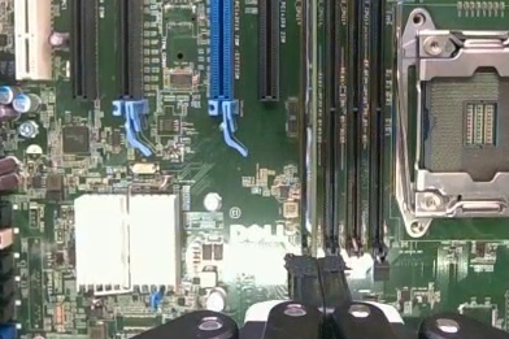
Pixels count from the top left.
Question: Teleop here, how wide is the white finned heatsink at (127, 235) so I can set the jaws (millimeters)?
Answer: 44mm.

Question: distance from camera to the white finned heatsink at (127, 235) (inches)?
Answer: 8.8in.

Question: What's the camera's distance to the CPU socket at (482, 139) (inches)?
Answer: 9.0in.

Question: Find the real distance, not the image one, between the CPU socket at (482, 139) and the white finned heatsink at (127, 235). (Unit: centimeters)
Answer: 16.3cm.

